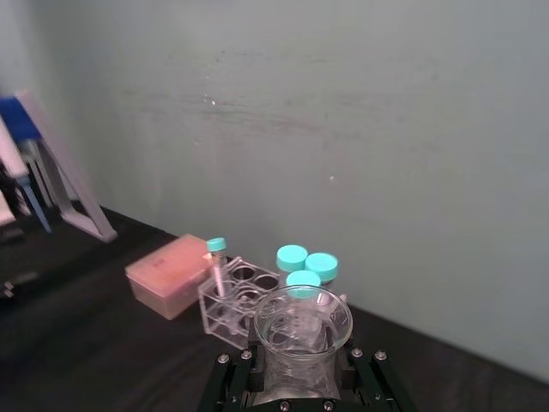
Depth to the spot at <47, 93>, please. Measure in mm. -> About 1311 millimeters.
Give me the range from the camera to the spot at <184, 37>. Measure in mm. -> Close to 830 millimeters.
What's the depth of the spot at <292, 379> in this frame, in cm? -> Maybe 13.4 centimeters.
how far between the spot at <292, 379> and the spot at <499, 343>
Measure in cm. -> Best guess: 67.8 centimeters.
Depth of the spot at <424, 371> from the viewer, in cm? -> I'd say 40.2 centimeters.
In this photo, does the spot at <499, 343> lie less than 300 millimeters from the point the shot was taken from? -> No.
